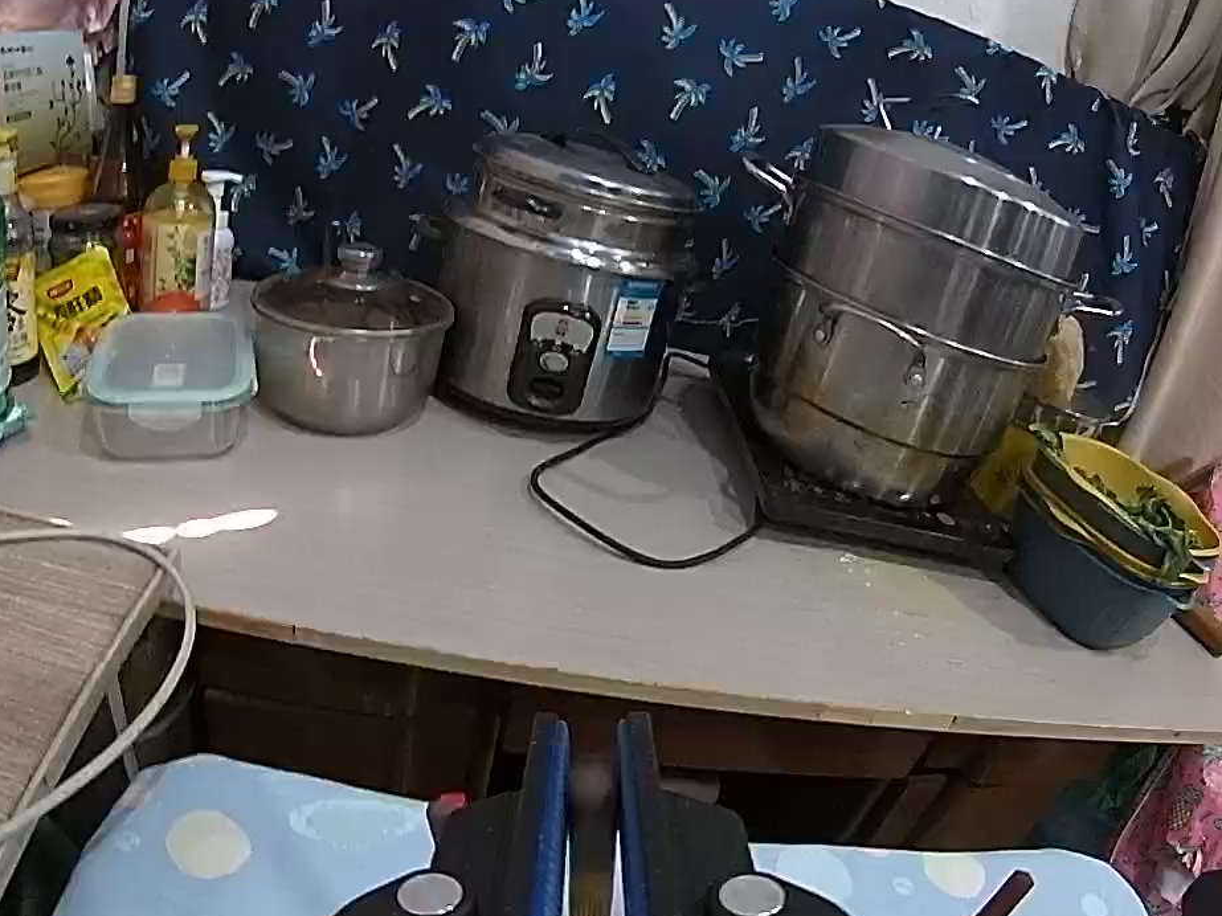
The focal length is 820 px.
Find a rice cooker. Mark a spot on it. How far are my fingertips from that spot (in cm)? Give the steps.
Where the fingertips would meet: at (590, 735), depth ≈ 13.1 cm
Rice cooker: at (571, 265), depth ≈ 69.5 cm
Ahead = object depth - fingertip depth = 69.5 - 13.1 = 56.4 cm
Right of the fingertips ≈ -1.8 cm
Down from the fingertips ≈ -26.2 cm
Total distance = sqrt(ahead^2 + right^2 + down^2) = sqrt(56.4^2 + (-1.8)^2 + (-26.2)^2) = 62.2 cm
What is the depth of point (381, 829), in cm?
42.1
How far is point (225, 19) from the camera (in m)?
0.790
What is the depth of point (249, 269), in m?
0.985
